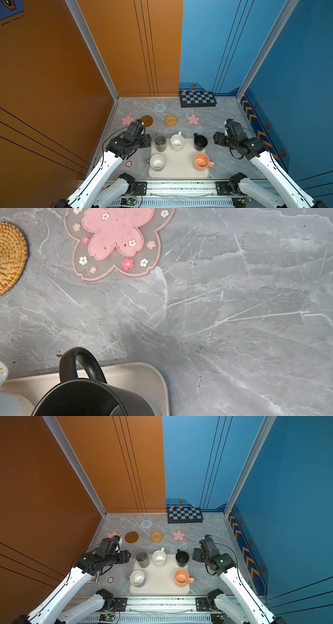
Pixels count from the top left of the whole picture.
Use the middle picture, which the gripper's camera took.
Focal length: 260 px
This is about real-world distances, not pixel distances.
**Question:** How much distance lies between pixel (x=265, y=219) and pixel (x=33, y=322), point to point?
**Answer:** 31.4 cm

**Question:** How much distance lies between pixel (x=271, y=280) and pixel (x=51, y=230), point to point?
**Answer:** 30.2 cm

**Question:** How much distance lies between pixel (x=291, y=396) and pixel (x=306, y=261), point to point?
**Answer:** 13.8 cm

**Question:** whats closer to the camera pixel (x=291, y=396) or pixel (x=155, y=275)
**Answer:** Pixel (x=291, y=396)

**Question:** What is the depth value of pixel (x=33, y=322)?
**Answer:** 35.6 cm

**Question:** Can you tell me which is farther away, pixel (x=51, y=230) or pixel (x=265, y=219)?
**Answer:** Pixel (x=51, y=230)

